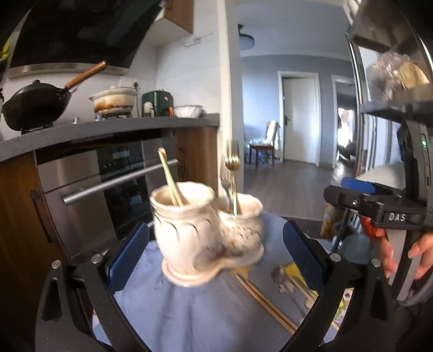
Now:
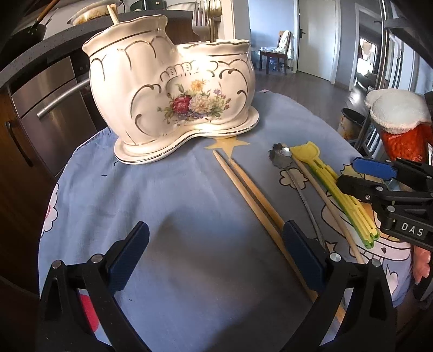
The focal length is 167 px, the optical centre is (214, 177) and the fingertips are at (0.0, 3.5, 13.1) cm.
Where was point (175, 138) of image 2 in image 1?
[212, 269]
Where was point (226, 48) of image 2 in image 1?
[249, 218]
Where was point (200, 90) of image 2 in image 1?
[232, 245]
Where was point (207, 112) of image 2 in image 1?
[235, 255]
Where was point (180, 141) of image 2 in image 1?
[216, 272]
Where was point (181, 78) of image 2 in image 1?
[223, 239]
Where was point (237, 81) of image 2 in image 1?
[255, 238]
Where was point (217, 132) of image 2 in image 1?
[238, 265]
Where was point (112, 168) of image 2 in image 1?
[161, 284]
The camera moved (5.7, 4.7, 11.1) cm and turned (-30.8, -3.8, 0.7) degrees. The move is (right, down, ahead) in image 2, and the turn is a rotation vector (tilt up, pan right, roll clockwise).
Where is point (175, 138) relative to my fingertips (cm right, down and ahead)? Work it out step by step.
Match in image 1: (212, 269)
Lens distortion: large, but it has little effect on this depth
With the camera's turn undone = (212, 269) rotated by (30.8, 3.8, -0.7) degrees = (223, 171)
Parallax in x = 223 - 175 = 48 px
Pixels from centre = 223 - 214 = 9 px
Depth = (focal length * move right - pixels from centre * move ahead) / parallax = (167 * 5.7 - 9 * 11.1) / 48 = (951.9 - 99.9) / 48 = 852 / 48 = 17.8 cm
Right of the camera ~ -4.3 cm
Down from the camera ~ -4.4 cm
From the fingertips = (right, down, depth) - fingertips = (-4.3, -4.4, 17.8) - (0.0, 3.5, 13.1) = (-4.3, -7.9, 4.7) cm
Would closing now pinch that exact spot? no
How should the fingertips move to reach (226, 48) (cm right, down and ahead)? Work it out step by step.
Match in image 1: (249, 218)
Lens distortion: too large to triangulate
Estimated depth ~ 11.5 cm
Right of the camera ~ 1.1 cm
Down from the camera ~ -11.4 cm
From the fingertips = (right, down, depth) - fingertips = (1.1, -11.4, 11.5) - (0.0, 3.5, 13.1) = (1.1, -14.9, -1.6) cm
Would closing now pinch that exact spot? no
